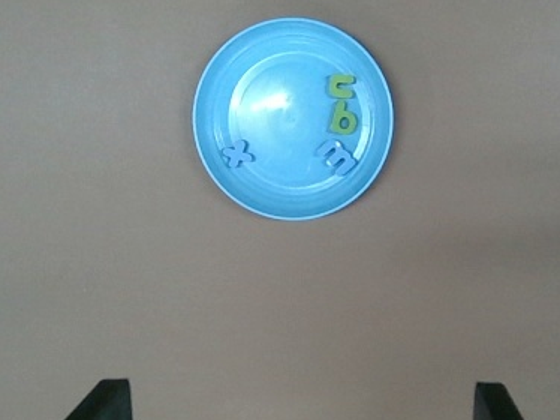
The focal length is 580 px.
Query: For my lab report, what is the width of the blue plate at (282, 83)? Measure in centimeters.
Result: 20
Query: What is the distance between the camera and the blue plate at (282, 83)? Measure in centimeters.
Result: 59
